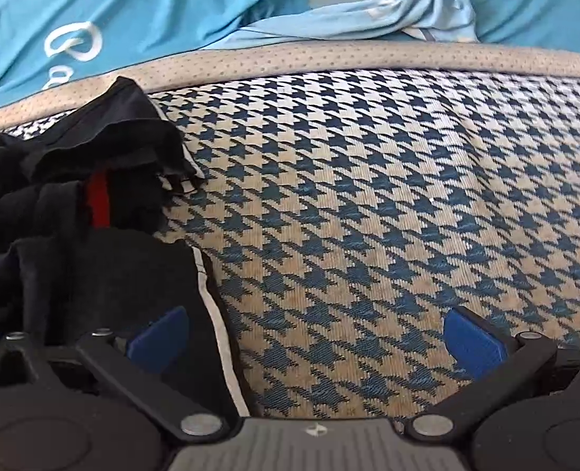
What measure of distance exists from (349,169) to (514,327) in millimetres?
150

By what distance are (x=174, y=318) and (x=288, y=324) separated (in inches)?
3.84

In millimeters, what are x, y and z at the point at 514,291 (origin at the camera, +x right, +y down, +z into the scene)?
(129, 34, 201)

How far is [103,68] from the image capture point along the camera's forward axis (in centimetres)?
36.0

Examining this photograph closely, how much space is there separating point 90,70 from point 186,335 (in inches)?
14.15

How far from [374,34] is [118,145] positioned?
0.861 feet

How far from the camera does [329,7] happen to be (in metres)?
0.341

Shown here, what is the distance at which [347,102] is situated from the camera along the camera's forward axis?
1.028ft

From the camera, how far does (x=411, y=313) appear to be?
206mm

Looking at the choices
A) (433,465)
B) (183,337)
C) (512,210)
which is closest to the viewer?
(433,465)

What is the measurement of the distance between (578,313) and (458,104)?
0.202 m

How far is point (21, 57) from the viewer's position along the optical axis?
0.344 meters

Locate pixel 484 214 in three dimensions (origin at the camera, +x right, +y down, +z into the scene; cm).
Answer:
(12.4, -1.2, 23.2)

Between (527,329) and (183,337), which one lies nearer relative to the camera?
(183,337)

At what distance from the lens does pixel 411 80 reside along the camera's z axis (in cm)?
33.0

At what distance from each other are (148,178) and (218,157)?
6.0 cm

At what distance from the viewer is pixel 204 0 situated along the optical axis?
334 millimetres

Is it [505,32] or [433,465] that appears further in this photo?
[505,32]

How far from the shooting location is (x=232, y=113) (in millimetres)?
316

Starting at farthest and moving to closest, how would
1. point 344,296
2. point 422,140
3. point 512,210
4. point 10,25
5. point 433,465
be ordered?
point 10,25 → point 422,140 → point 512,210 → point 344,296 → point 433,465

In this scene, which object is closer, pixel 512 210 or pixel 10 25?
pixel 512 210

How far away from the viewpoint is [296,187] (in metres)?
0.263

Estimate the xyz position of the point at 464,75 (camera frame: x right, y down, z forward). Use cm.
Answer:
(17.4, -15.9, 34.4)
